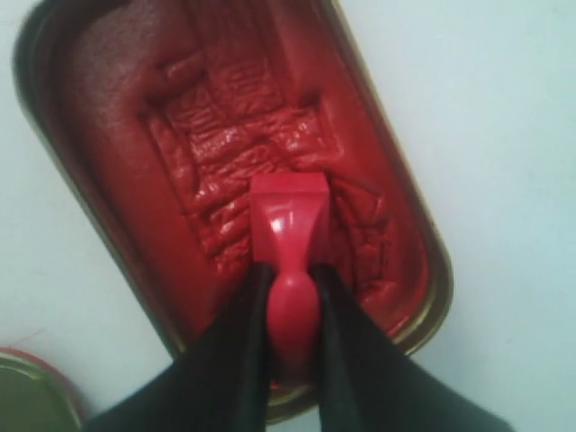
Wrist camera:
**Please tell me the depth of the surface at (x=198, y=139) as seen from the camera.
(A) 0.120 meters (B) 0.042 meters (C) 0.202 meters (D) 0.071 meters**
A

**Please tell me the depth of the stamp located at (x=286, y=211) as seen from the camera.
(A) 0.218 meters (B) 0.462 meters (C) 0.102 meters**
C

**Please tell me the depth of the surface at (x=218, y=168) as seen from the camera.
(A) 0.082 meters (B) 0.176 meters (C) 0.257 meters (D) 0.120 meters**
D

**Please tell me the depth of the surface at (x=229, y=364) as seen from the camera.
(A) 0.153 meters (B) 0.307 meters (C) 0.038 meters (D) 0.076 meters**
D

